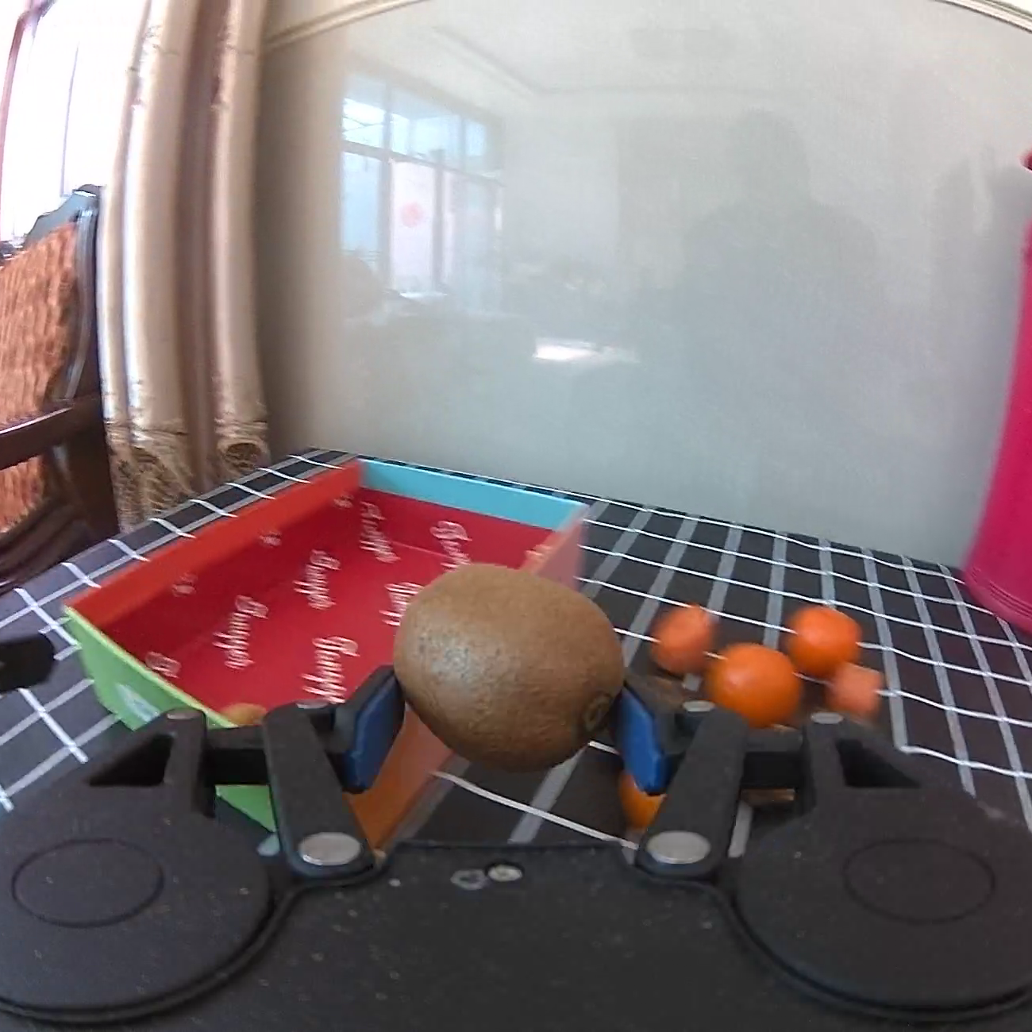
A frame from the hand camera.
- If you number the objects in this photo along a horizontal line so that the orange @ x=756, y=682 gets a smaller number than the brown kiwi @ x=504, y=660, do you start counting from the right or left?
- right
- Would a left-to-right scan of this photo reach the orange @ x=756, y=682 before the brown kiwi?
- no
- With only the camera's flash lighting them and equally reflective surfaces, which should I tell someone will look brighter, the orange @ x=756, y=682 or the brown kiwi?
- the brown kiwi
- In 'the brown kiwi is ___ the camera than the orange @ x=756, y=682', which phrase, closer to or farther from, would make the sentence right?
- closer to
